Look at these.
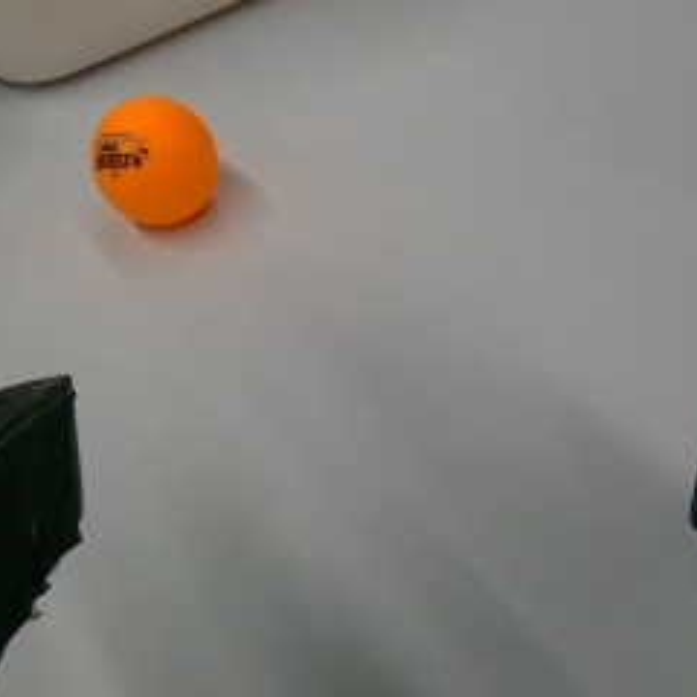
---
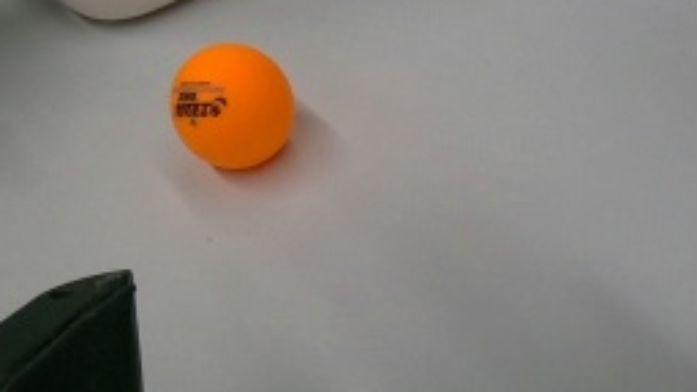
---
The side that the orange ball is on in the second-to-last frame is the left.
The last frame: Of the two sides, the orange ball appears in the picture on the left.
